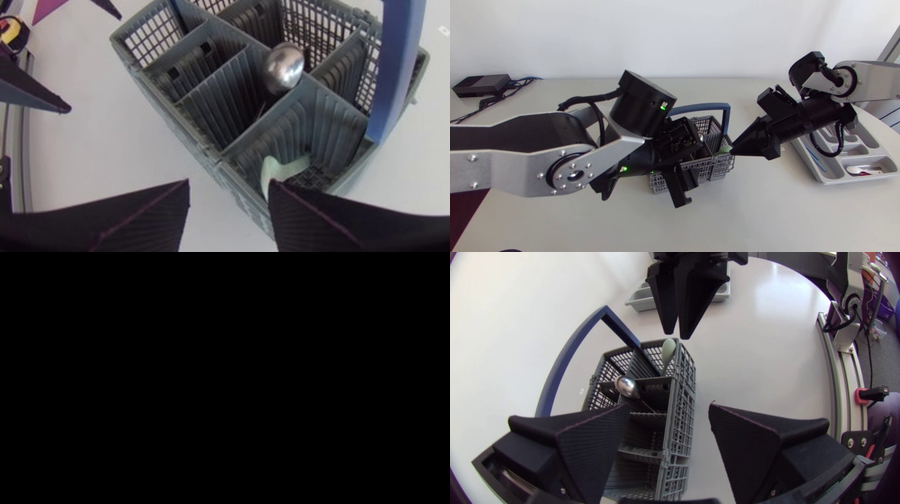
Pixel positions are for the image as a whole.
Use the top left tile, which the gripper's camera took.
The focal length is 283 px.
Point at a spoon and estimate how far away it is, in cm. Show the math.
Location: (283, 65)
Opposite edges: (262, 79), (297, 85)
Size in pixels = √((297 − 262)² + (85 − 79)²) = 36 px
True size ≈ 2.3 cm
Distance from the camera = focal length × true size ÷ size in pixels = 283 × 2.3 ÷ 36 = 18.1 cm
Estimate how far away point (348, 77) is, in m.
0.205
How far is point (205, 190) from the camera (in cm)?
26.8
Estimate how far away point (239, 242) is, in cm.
23.5
